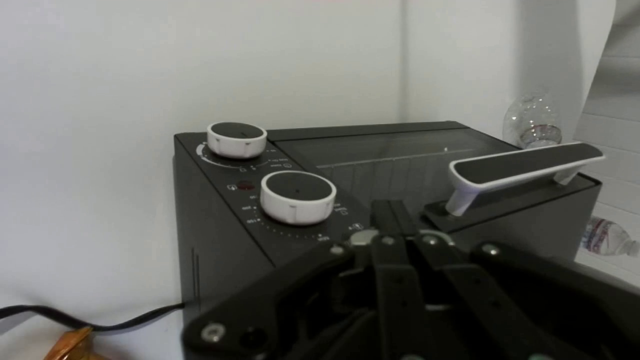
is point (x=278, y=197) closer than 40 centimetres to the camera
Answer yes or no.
Yes.
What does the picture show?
A robot gripper is in front of a dark toaster oven with two round white-rimmed knobs and a handle, with clear plastic bottles nearby.
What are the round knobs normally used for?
They are turned to adjust the appliance's settings.
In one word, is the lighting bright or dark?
Bright
